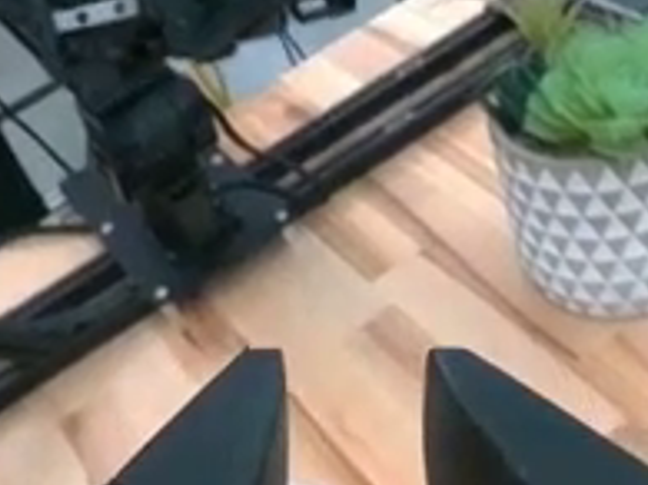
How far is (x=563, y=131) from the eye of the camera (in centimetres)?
60.0

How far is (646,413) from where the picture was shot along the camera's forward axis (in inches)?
24.45

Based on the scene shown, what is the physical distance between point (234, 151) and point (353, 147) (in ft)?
0.368

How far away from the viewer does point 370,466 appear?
2.132 feet

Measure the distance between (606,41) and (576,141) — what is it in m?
0.062

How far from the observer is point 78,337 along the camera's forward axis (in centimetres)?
78.3

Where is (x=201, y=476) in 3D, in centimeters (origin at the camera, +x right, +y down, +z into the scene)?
(-0.9, 1.6, 7.4)

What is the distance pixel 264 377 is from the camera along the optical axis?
9.6 centimetres

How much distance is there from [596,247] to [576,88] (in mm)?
99

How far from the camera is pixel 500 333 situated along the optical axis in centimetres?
69.8

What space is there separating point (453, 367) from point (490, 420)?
1.4 cm

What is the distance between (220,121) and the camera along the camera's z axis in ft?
2.923

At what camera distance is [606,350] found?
663mm

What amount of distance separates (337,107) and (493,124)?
0.923 ft

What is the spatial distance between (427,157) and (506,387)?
76.4 centimetres

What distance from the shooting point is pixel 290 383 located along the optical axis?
28.16 inches

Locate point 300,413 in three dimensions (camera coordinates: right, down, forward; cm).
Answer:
(-1.6, 11.0, 69.5)

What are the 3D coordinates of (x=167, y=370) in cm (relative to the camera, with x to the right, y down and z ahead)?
(-11.2, 9.1, 75.8)
